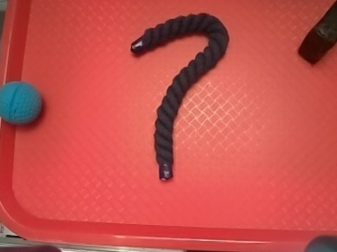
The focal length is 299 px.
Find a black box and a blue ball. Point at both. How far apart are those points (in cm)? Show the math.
Black box: pixel (330, 29), depth ≈ 25.0 cm
Blue ball: pixel (20, 104), depth ≈ 26.9 cm
Gap across the image ≈ 28.4 cm
Depth gap = 26.9 - 25.0 = 1.9 cm
Total distance = √(gap across the image² + depth gap²) = √(28.4² + 1.9²) = 28.5 cm
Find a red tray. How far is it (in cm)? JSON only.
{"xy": [84, 198], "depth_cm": 28.7}
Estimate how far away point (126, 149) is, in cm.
28.9
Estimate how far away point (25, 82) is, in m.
0.280
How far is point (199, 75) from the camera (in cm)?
28.6
